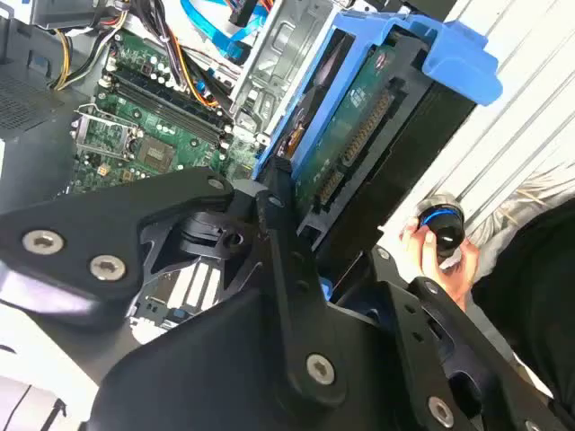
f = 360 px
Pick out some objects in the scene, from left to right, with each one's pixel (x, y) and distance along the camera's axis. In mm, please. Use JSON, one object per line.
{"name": "green motherboard", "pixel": [119, 139], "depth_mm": 444}
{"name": "blue flat cable", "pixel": [233, 50], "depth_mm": 227}
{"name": "blue flat cable", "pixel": [257, 22], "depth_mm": 314}
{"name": "green motherboard", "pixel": [369, 97], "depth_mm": 105}

